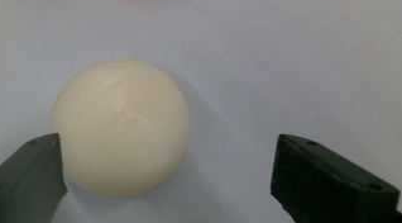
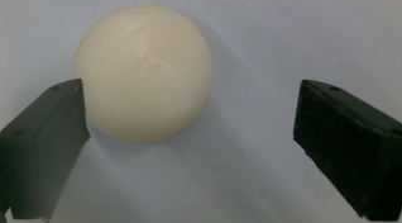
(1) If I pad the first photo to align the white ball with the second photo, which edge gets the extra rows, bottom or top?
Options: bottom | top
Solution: bottom
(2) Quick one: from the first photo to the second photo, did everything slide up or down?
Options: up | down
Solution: up
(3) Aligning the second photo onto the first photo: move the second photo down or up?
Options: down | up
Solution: down
